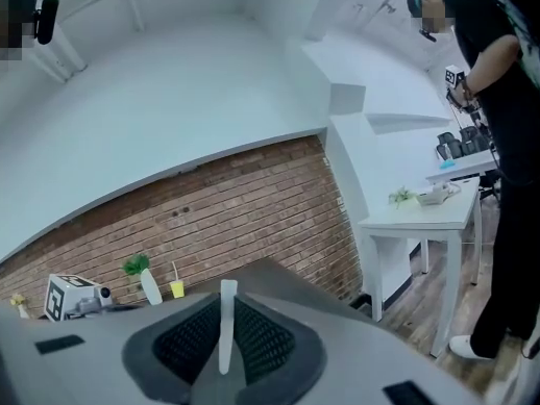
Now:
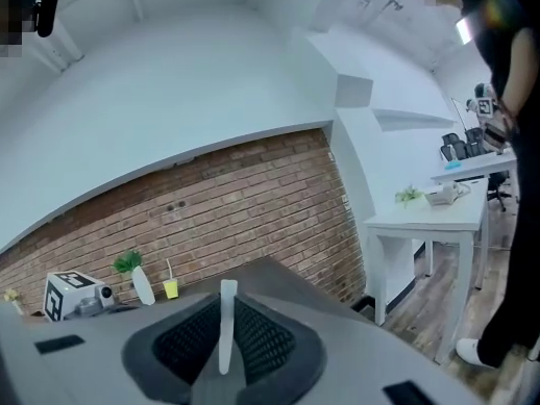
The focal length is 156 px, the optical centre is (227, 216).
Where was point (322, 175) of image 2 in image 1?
[318, 179]
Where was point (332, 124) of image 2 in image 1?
[326, 131]
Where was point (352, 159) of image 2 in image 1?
[346, 164]
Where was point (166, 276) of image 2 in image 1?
[171, 278]
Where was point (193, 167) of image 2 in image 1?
[196, 175]
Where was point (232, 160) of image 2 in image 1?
[233, 168]
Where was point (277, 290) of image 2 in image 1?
[276, 287]
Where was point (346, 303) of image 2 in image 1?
[344, 301]
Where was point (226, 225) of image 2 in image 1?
[228, 229]
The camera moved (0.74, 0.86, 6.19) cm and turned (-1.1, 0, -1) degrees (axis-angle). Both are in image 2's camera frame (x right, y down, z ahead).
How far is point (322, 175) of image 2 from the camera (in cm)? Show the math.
Match in image 1: (318, 179)
Lens distortion: too large to triangulate
Depth by eye ≈ 94.3 cm
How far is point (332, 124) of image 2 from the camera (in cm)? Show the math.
Match in image 1: (326, 131)
Lens distortion: too large to triangulate
Depth by eye ≈ 84.4 cm
